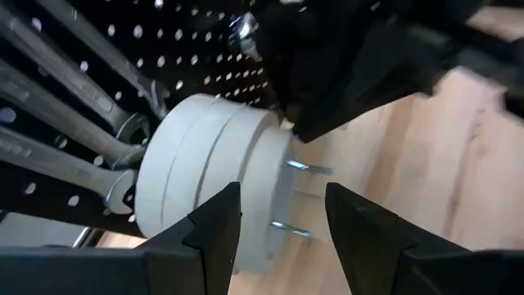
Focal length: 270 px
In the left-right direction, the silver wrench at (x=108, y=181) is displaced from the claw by 4.1 inches to the left.
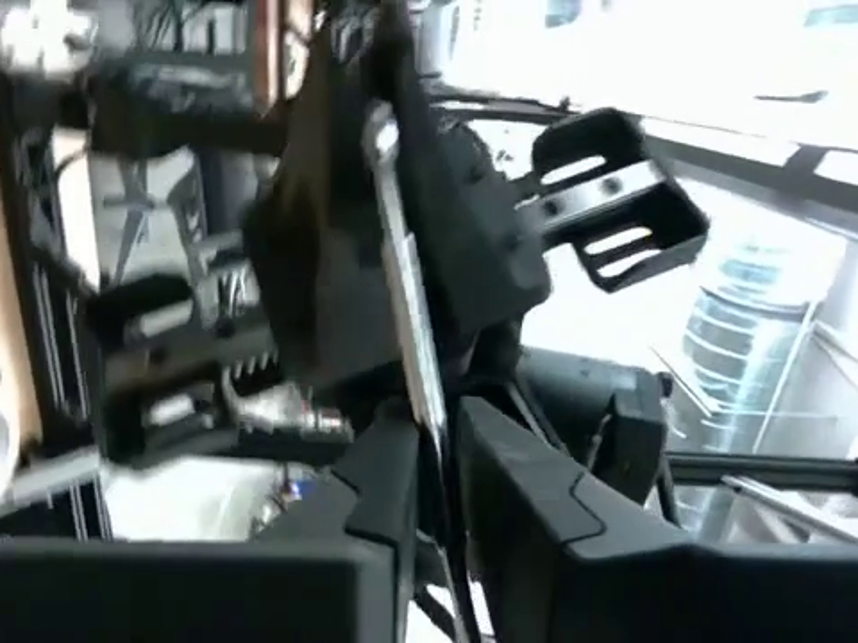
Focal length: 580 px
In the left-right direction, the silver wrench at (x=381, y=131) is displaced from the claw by 0.5 inches to the left.
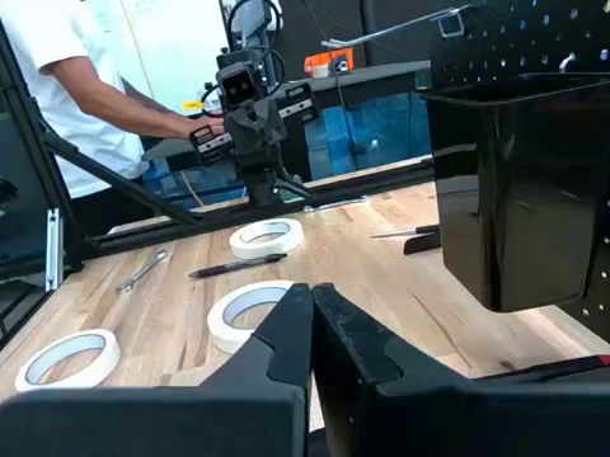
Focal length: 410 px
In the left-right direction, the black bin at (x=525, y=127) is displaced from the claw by 4.7 inches to the right.
